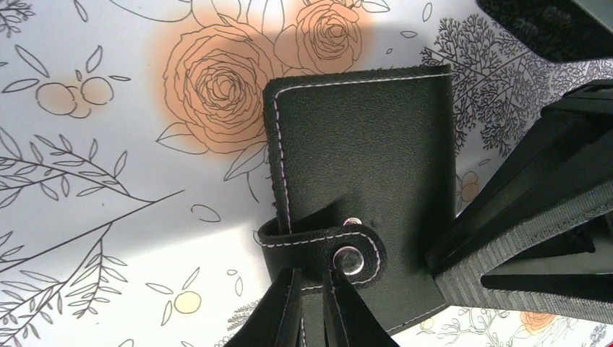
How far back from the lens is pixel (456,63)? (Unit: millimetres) Looks like 134 millimetres.
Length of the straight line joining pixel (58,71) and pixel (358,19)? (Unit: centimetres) Approximately 9.7 centimetres.
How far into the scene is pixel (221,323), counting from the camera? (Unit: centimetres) About 11.9 centimetres from the camera.
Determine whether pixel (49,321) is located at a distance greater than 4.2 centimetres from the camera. yes
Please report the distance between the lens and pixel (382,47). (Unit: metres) Roughly 0.121 metres.
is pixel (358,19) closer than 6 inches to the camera yes
